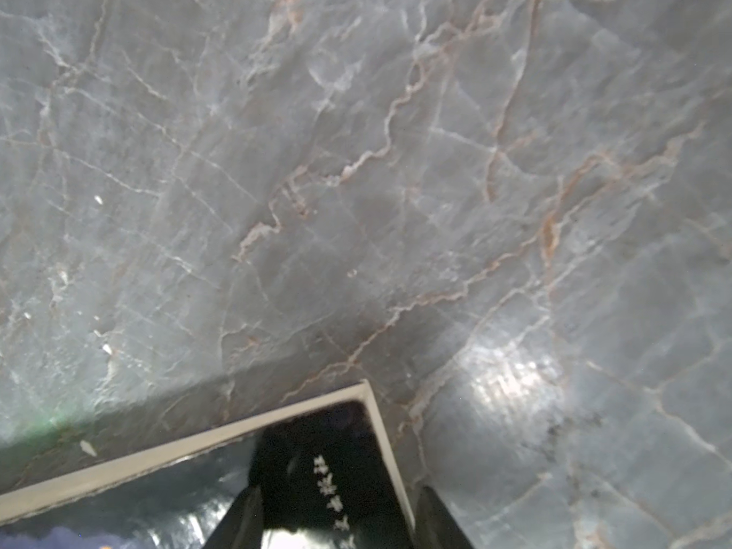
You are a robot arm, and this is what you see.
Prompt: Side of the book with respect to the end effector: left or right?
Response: left

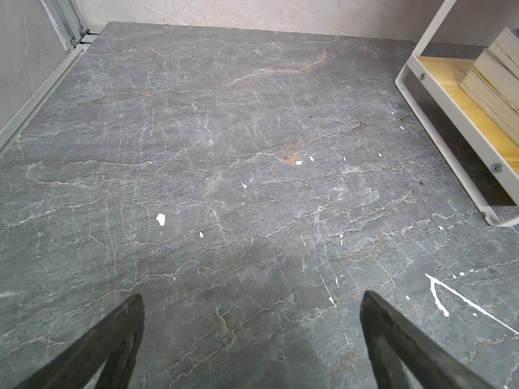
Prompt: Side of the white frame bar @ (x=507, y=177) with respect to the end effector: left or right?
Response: right

